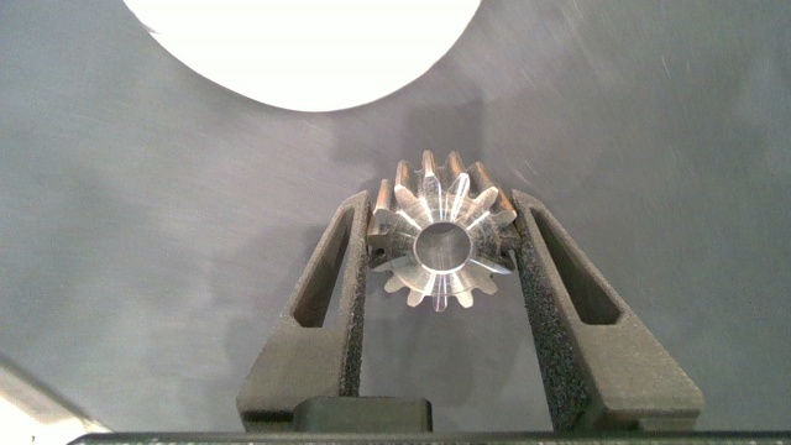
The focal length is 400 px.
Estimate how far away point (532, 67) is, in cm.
14.9
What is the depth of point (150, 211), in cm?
17.3
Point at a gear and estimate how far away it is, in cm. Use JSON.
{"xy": [443, 236], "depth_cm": 11.2}
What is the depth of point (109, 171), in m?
0.169
